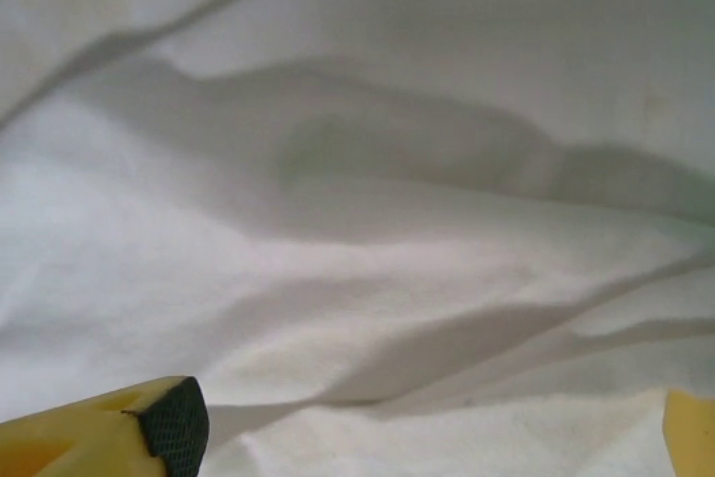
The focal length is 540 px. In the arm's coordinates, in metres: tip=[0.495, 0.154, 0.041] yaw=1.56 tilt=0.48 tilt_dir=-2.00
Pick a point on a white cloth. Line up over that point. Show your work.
White cloth: pixel (466, 188)
Where the gripper would land: (488, 332)
Error right in the picture ≈ -0.005 m
Error up in the picture ≈ 0.032 m
Picture right, in the arm's axes = (cos(yaw), sin(yaw)) = (cos(1.56), sin(1.56)) = (0.011, 1.000)
Picture up, in the arm's axes = (-sin(yaw), cos(yaw)) = (-1.000, 0.011)
Move = error right × picture right + error up × picture up = -0.005 × (0.011, 1.000) + 0.032 × (-1.000, 0.011) = (-0.032, -0.005) m
New position = tip + move = (0.495, 0.154) + (-0.032, -0.005) = (0.463, 0.149) m
Distance to move = √((-0.032)² + (-0.005)²) = 0.032 m
Already lined up (within 0.02 m)? 0.032 ≥ 0.02, so no
